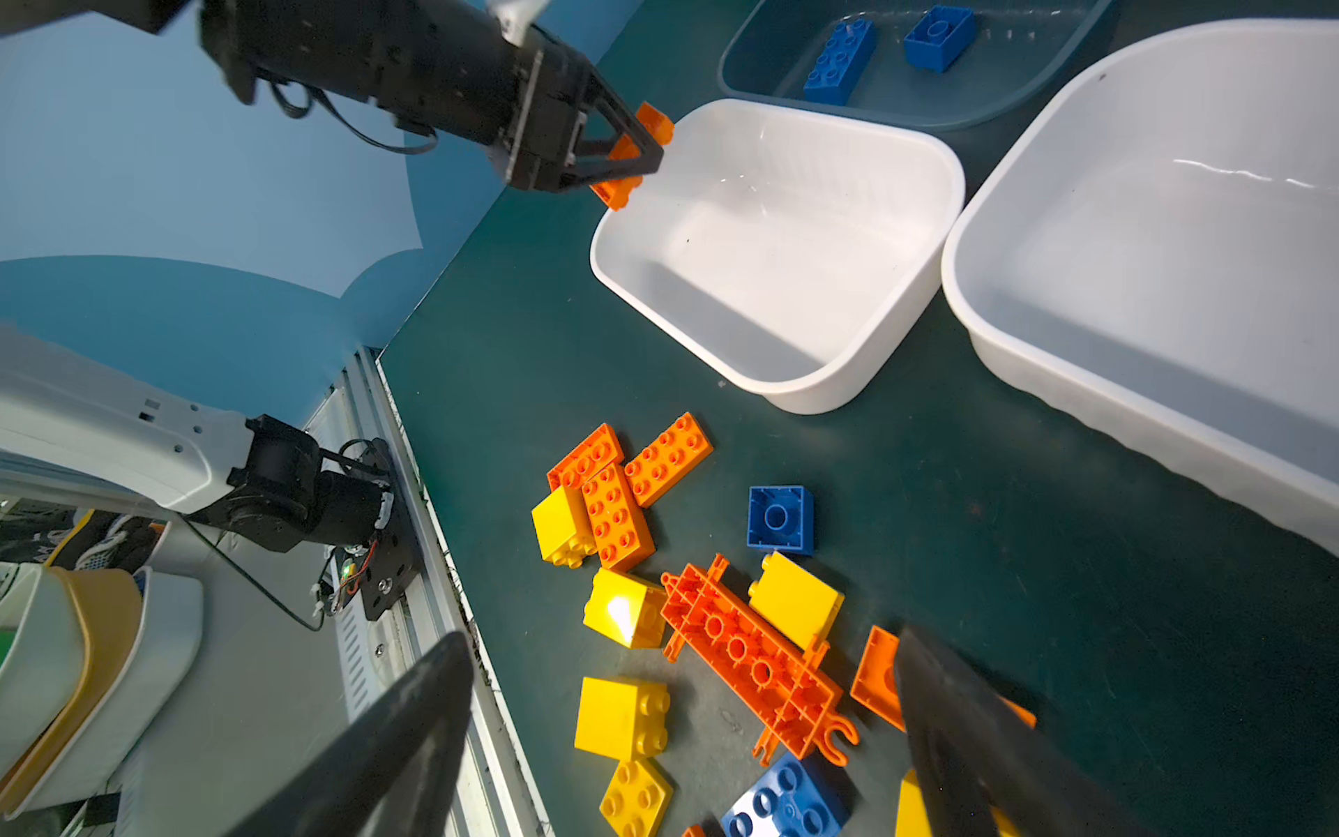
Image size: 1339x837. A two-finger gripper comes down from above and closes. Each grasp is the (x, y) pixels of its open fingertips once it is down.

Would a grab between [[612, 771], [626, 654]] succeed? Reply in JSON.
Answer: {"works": true}

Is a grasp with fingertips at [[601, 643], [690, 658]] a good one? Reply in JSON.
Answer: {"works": false, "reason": "slips"}

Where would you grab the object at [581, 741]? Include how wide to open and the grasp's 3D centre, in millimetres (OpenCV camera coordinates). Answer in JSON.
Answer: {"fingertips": [[606, 650], [682, 760]], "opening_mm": 73, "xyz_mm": [-18, 172, 273]}

